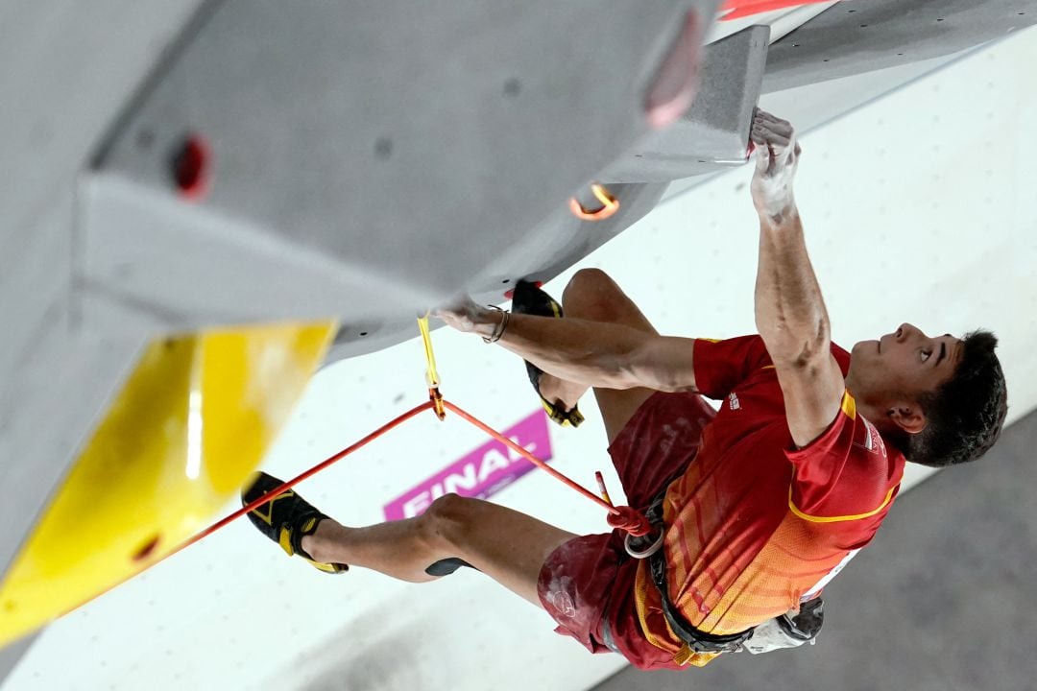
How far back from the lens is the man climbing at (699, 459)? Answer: The range from the camera to the man climbing at (699, 459) is 273 cm.
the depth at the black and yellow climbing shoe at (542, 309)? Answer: Looking through the camera, the black and yellow climbing shoe at (542, 309) is about 304 cm away.
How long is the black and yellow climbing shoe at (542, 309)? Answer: From one end to the other, the black and yellow climbing shoe at (542, 309) is roughly 27 cm.
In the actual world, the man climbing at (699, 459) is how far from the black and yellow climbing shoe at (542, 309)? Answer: A string stretched from the man climbing at (699, 459) to the black and yellow climbing shoe at (542, 309) would measure 47 cm.
